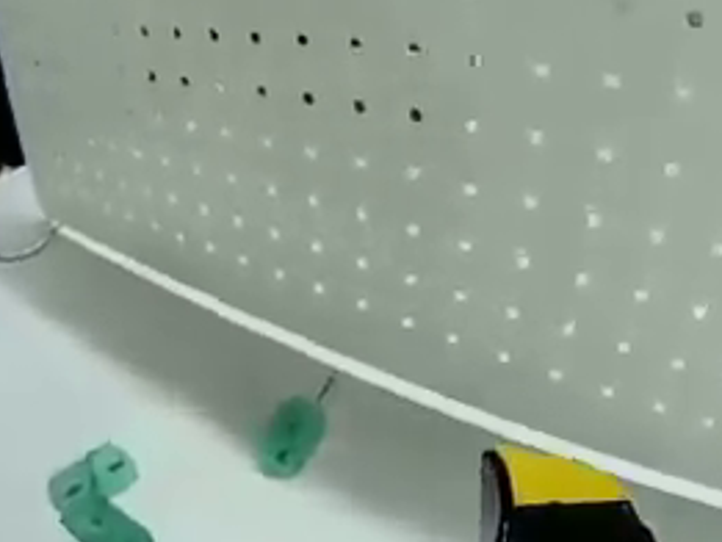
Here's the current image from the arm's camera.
**Question:** Which one's nearer, the spot at pixel (687, 217) or the spot at pixel (336, 136)?
**Answer:** the spot at pixel (687, 217)

**Question:** Ranking the spot at pixel (408, 261) and the spot at pixel (626, 31) by distance from the camera, which comes out farther?
**Answer:** the spot at pixel (408, 261)

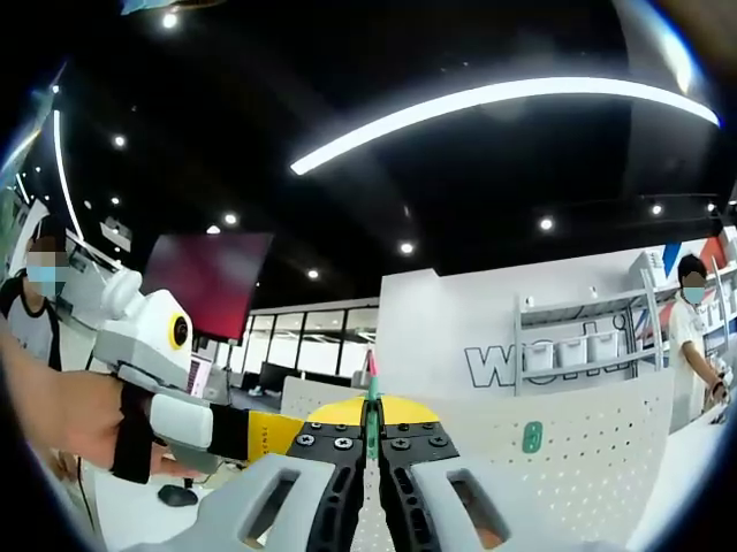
**Question:** Which one's nearer, the spot at pixel (463, 106) or the spot at pixel (374, 485)?
**Answer:** the spot at pixel (374, 485)

**Question:** Ranking the spot at pixel (265, 303) and the spot at pixel (392, 315) by distance from the camera, which comes out farther?
**Answer:** the spot at pixel (265, 303)

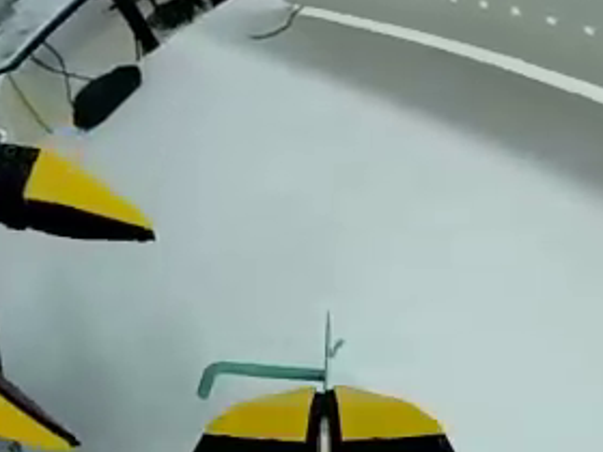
**Question:** Which one's nearer, the spot at pixel (296, 235) or the spot at pixel (160, 63)?
**Answer:** the spot at pixel (296, 235)

**Question:** Ranking the spot at pixel (76, 429) and the spot at pixel (453, 392) by distance from the camera, which comes out farther?
**Answer:** the spot at pixel (76, 429)

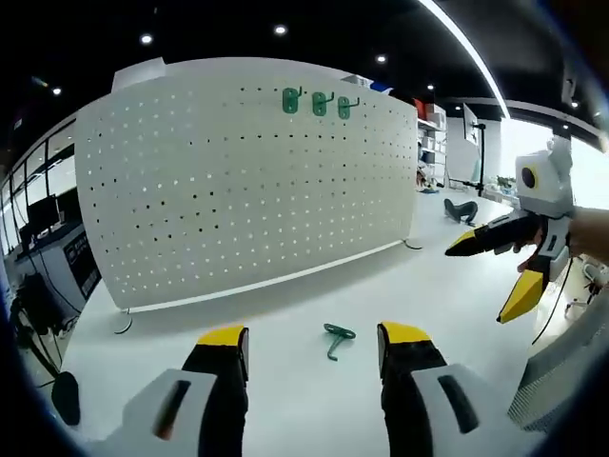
**Question:** Ranking the spot at pixel (477, 290) and the spot at pixel (438, 178) by distance from the camera, which comes out farther?
**Answer:** the spot at pixel (438, 178)

